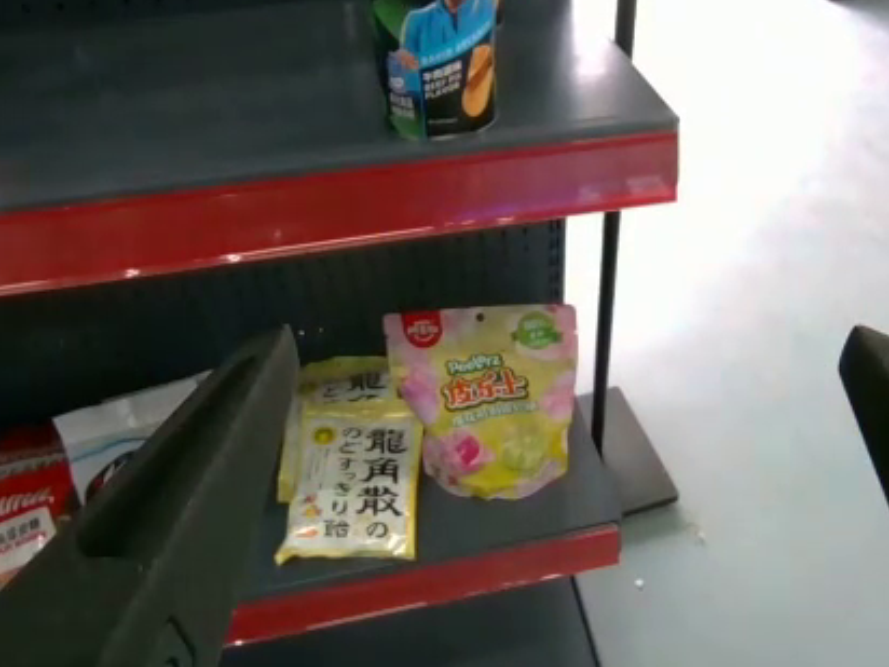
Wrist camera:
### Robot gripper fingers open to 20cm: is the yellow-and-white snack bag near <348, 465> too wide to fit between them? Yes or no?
no

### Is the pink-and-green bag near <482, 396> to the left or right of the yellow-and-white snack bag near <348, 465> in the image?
right

